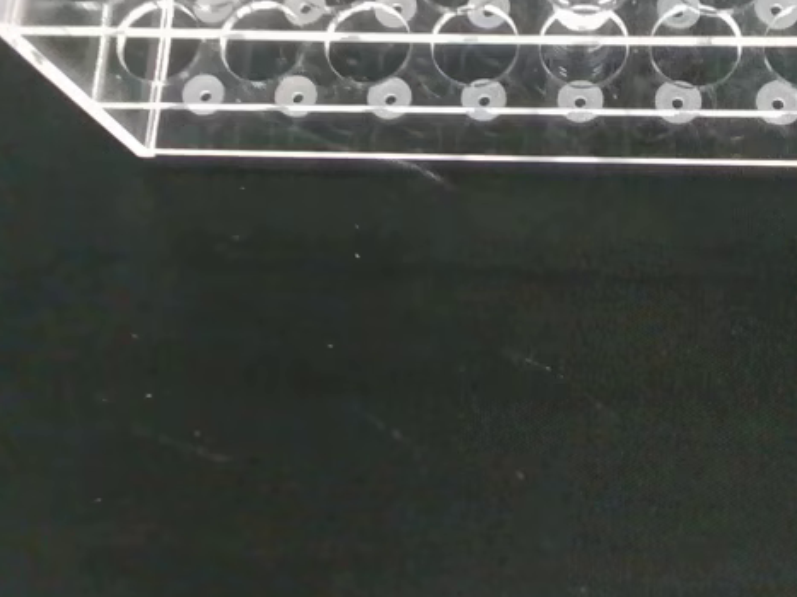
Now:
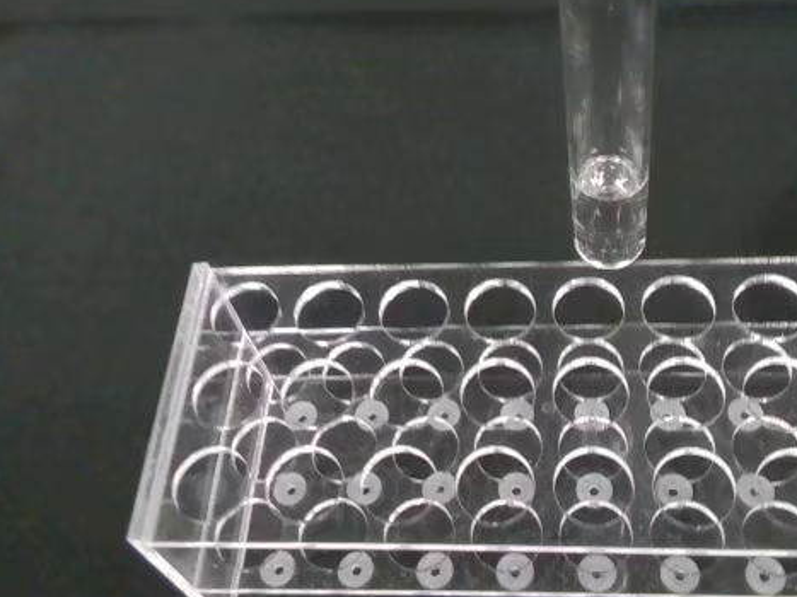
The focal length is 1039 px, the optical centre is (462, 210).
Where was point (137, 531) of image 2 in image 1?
out of view
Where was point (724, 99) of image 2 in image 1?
out of view
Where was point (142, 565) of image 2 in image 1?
[46, 91]
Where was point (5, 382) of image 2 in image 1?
out of view
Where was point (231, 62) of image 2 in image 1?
out of view
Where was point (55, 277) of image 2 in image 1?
out of view
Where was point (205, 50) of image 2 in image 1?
out of view
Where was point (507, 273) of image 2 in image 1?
out of view
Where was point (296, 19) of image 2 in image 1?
out of view
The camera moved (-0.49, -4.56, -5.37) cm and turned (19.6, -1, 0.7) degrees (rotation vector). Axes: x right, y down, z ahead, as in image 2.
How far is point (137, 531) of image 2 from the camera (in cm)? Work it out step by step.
Same point in image 1: out of view, so can't triangulate
Depth by eye: about 25.4 cm
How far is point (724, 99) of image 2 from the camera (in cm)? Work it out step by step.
Same point in image 1: out of view, so can't triangulate
Depth by eye: about 41.2 cm
